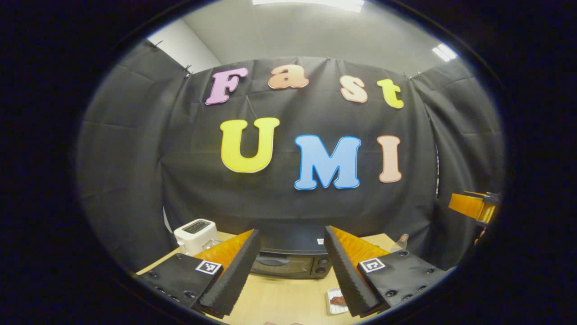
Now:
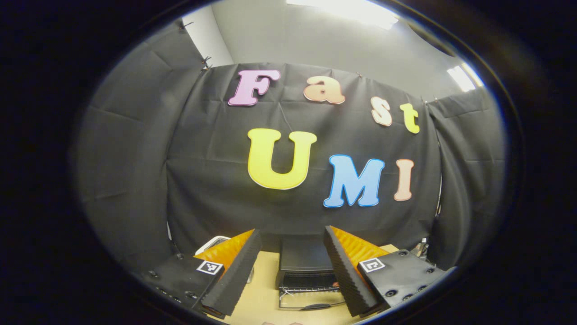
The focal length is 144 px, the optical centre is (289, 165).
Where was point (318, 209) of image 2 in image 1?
[291, 192]
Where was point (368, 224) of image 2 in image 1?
[351, 208]
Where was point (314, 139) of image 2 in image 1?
[277, 122]
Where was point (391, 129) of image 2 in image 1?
[367, 106]
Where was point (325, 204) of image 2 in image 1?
[296, 186]
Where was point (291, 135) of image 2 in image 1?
[256, 122]
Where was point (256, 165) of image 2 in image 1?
[227, 153]
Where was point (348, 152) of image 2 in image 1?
[316, 132]
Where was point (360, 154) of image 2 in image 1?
[331, 133]
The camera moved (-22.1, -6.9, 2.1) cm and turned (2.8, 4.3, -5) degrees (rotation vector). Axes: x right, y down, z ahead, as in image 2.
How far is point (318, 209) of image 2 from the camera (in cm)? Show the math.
Match in image 1: (291, 192)
Lens distortion: too large to triangulate
Depth ~ 71.3 cm
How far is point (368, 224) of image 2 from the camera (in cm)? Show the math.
Match in image 1: (351, 208)
Lens distortion: too large to triangulate
Depth ~ 70.8 cm
